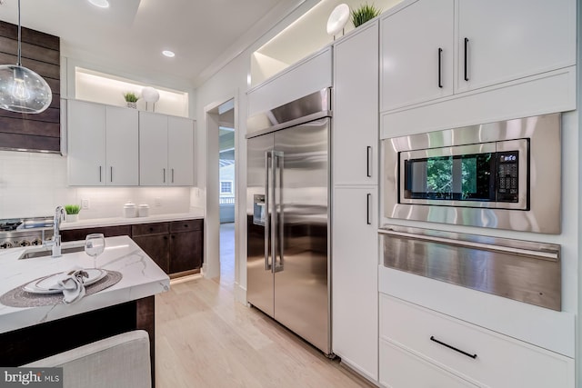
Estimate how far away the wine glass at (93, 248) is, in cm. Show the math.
Opposite edges: (94, 233), (94, 268)
Real span ≈ 18.2 cm
Span in pixels = 268 − 233 = 35 px
Focal length ≈ 270 px
Depth = focal length × real span / span in pixels = 270 × 18.2 / 35 = 140.4 cm
